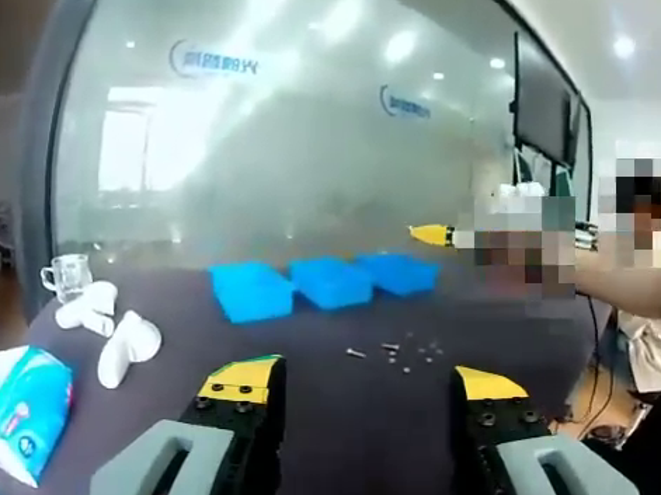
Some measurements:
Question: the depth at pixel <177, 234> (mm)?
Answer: about 661 mm

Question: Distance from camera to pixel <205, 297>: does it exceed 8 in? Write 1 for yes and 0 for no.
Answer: 1

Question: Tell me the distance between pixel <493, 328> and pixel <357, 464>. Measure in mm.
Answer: about 353 mm

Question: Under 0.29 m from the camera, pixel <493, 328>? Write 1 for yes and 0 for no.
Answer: 0

